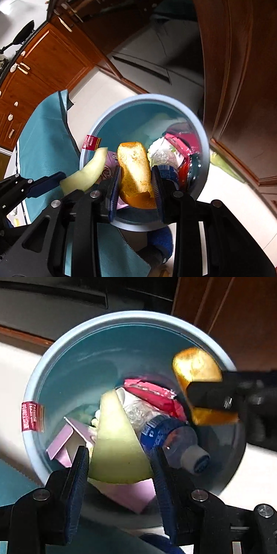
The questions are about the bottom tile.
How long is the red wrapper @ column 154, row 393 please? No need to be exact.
11 centimeters.
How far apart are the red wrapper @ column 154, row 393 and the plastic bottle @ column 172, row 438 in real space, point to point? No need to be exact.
12 centimeters.
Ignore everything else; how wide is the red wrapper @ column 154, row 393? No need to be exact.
4 centimeters.
